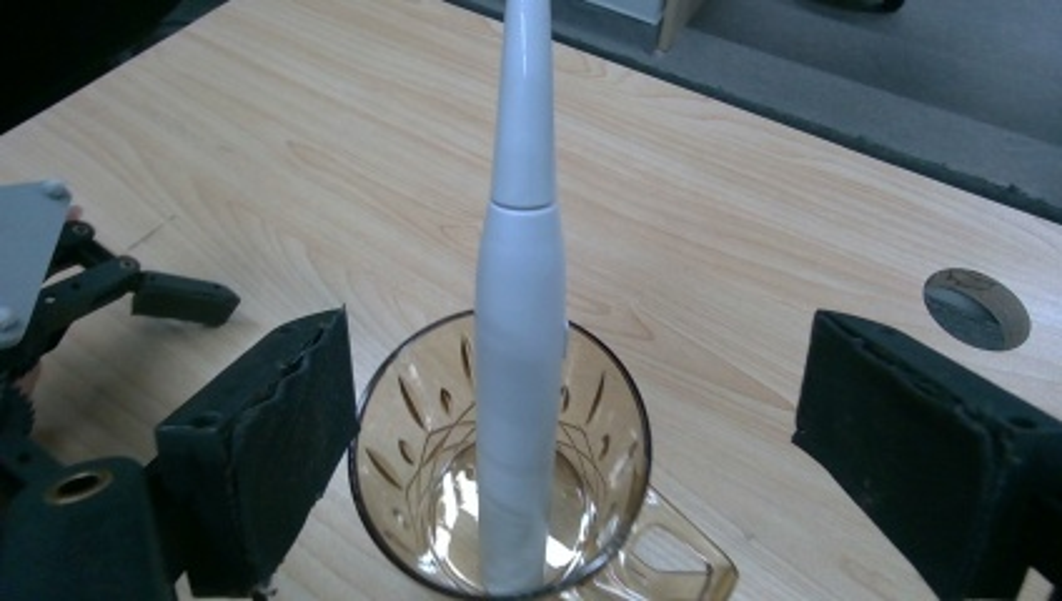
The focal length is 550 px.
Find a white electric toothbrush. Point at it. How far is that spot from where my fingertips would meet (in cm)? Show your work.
Where the fingertips would meet: at (573, 331), depth ≈ 11.2 cm
White electric toothbrush: at (519, 376), depth ≈ 13.9 cm
Forward = object depth - fingertip depth = 13.9 - 11.2 = 2.7 cm
Right of the fingertips ≈ -1.1 cm
Down from the fingertips ≈ 1.3 cm
Total distance = √(forward² + right² + down²) = √(2.7² + (-1.1)² + 1.3²) = 3.2 cm
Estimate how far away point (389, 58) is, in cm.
38.7
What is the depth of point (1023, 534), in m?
0.060
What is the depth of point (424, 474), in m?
0.182
